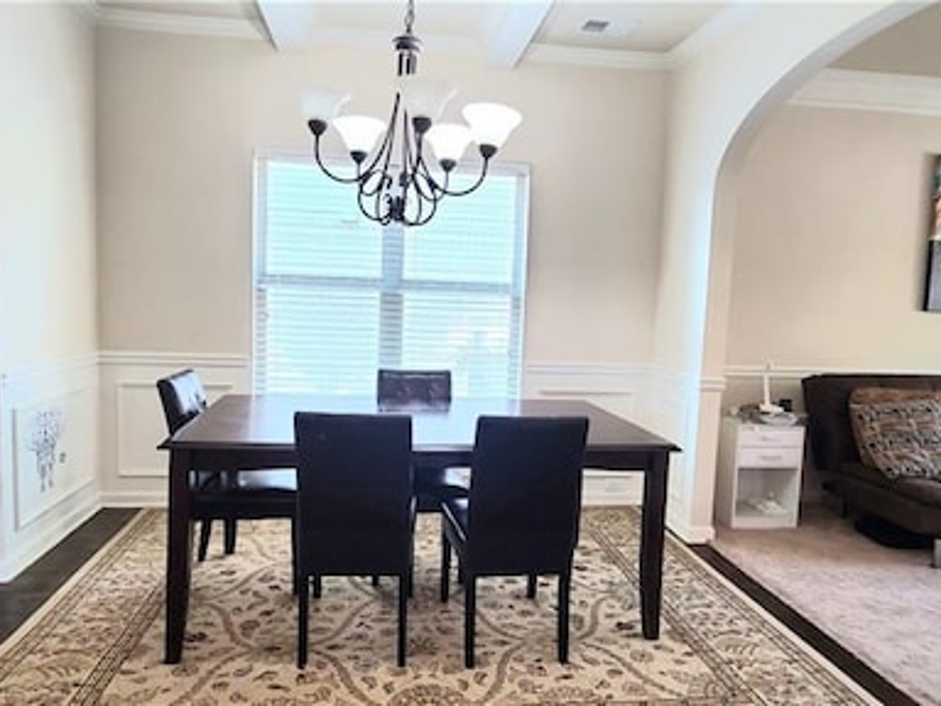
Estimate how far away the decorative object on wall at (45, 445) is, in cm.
329.9
